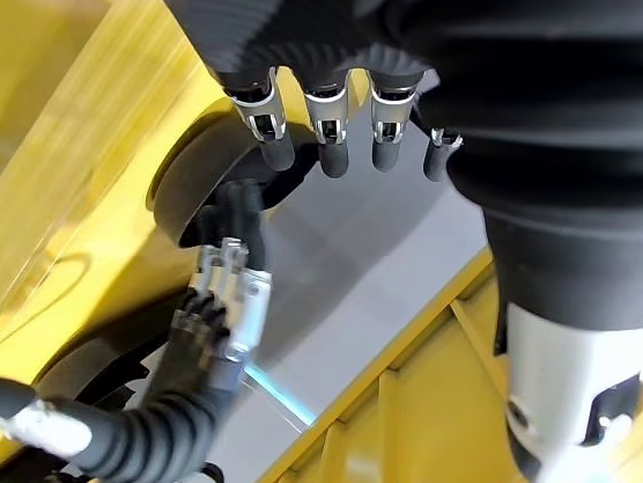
### If I'm looking through this camera, how far away is point <169, 55>? No need to be exact. Answer in a sentence.
The camera sees point <169, 55> at a depth of 23 centimetres.

### Checking: how far is point <335, 262> from my camera right now? No need to be exact. Answer in a sentence.
The depth at point <335, 262> is 94 centimetres.

### Say whether point <147, 176> is located less than 70 centimetres from the camera that shot this. True or false?
True.

### depth from camera for point <216, 365>
No need to be exact. Answer in a sentence.
Point <216, 365> appears at a camera distance of 22 centimetres.

### Compute the depth of point <147, 439> in camera coordinates. No need to be exact. Answer in a sentence.
In camera coordinates, point <147, 439> has a depth of 17 centimetres.

### Range to point <111, 225>? No need to be exact. Answer in a sentence.
From the viewpoint of this photo, point <111, 225> is 30 centimetres away.

### What's the distance to point <100, 279> from the camera position? No need to be exact. Answer in a sentence.
From the lens, point <100, 279> is about 35 centimetres away.

